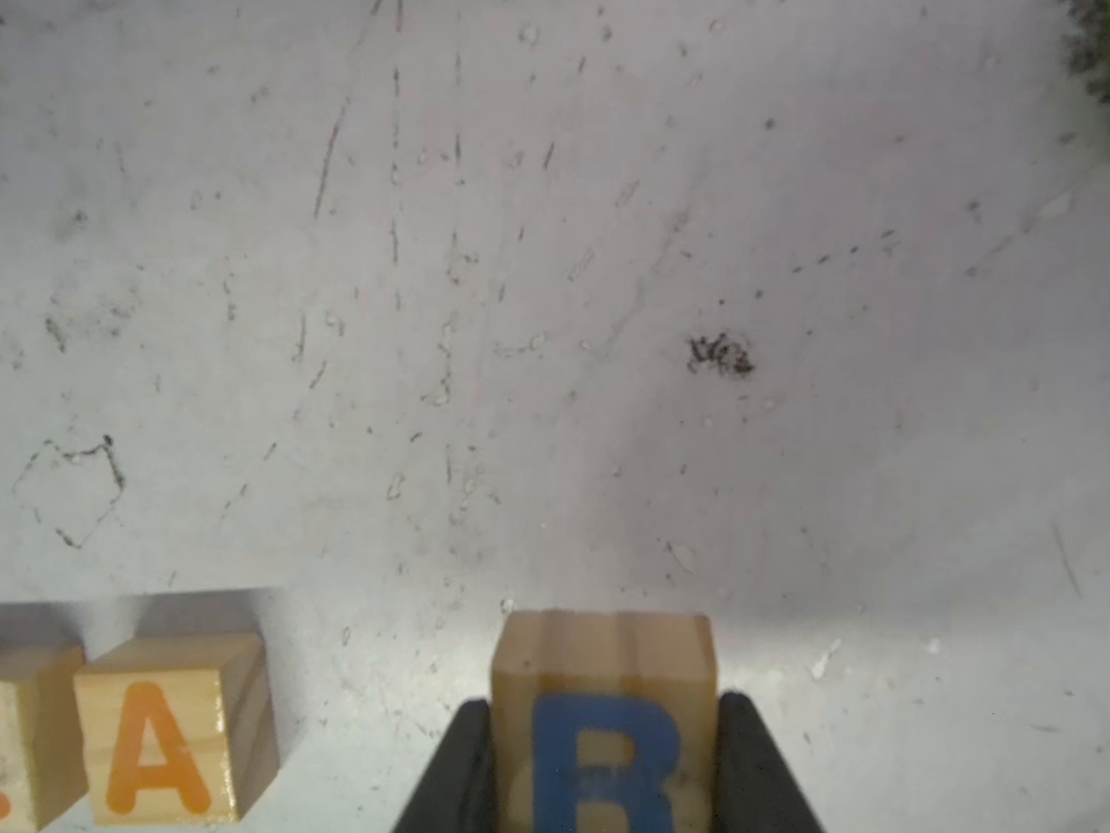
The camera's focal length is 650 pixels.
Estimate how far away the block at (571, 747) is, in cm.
8.2
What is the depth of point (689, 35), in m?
0.121
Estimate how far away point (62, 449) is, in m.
0.138
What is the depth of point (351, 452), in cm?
13.2
